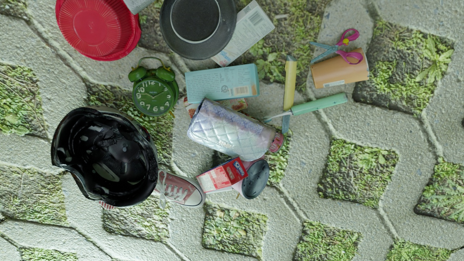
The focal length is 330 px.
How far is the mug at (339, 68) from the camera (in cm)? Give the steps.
Edges: (312, 76), (367, 63)
Actual span parallel to the image plane ≈ 13.7 cm
Span in the image = √((367 − 312)² + (76 − 63)²) = 57 px
Distance from the camera = focal length × actual span ÷ span in the image = 330 × 13.7 ÷ 57 = 79.3 cm
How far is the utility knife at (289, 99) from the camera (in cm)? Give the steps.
Edges: (291, 55), (287, 131)
Actual span parallel to the image plane ≈ 19.6 cm
Span in the image = √((291 − 287)² + (131 − 55)²) = 76 px
Distance from the camera = focal length × actual span ÷ span in the image = 330 × 19.6 ÷ 76 = 85.1 cm
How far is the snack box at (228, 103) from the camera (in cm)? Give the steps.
Edges: (183, 105), (247, 107)
Actual span parallel to the image plane ≈ 16.5 cm
Span in the image = √((247 − 183)² + (107 − 105)²) = 64 px
Distance from the camera = focal length × actual span ÷ span in the image = 330 × 16.5 ÷ 64 = 85.1 cm
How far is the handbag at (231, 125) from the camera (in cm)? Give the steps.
Edges: (193, 116), (268, 150)
Actual span parallel to the image plane ≈ 19.9 cm
Span in the image = √((268 − 193)² + (150 − 116)²) = 82 px
Distance from the camera = focal length × actual span ÷ span in the image = 330 × 19.9 ÷ 82 = 80.1 cm
